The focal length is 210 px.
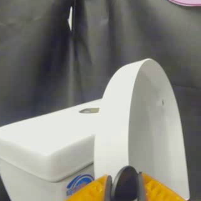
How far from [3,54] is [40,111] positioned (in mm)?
210

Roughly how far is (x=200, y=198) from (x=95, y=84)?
66.7 centimetres

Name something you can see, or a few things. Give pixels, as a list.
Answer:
- toilet lid (141,128)

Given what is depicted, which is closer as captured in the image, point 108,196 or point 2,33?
point 108,196

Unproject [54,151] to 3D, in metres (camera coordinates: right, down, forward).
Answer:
(-0.041, 0.051, 0.175)

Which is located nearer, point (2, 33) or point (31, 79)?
point (2, 33)

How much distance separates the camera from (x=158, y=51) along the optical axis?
2.302ft

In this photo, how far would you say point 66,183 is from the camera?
18.1cm

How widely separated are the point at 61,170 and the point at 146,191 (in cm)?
9.0

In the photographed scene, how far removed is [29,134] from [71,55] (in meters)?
0.490

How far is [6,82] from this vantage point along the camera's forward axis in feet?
1.630

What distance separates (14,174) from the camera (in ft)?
0.688

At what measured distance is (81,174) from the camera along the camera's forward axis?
200 millimetres

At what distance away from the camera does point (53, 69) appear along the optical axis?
60.6 cm

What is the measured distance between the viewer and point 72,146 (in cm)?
19.1

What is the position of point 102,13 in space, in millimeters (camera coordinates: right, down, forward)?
(-1, -363, 689)

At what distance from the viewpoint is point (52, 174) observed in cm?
17.1

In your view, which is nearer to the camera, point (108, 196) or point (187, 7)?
point (108, 196)
